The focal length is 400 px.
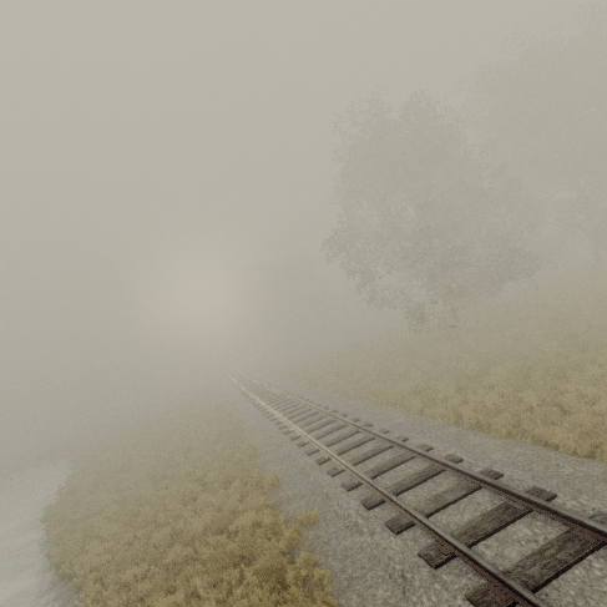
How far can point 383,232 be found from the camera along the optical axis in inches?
1240

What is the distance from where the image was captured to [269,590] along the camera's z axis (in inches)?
294

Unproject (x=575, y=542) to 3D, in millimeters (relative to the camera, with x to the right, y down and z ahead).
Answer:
(3759, 3333, 5344)

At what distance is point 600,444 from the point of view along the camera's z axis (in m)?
8.36

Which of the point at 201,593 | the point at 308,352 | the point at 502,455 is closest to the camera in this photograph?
the point at 201,593

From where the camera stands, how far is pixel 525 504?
6491 millimetres

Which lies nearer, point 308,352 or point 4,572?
point 4,572

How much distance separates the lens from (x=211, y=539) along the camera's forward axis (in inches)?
382

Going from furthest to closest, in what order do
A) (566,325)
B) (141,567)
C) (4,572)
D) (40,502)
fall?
(40,502), (566,325), (4,572), (141,567)

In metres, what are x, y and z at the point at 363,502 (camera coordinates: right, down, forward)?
(1.30, 4.40, 8.46)

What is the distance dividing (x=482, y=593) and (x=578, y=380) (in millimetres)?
9096

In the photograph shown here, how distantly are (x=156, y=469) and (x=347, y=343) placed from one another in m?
30.4

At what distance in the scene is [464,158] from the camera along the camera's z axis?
2947 centimetres

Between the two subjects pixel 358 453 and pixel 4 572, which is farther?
pixel 4 572

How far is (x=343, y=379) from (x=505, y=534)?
1962 cm

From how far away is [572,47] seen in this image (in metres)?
30.6

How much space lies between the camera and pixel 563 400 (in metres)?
11.2

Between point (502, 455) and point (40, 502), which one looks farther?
point (40, 502)

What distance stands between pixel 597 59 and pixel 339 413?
32.0m

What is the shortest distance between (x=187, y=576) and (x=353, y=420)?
7.84 m
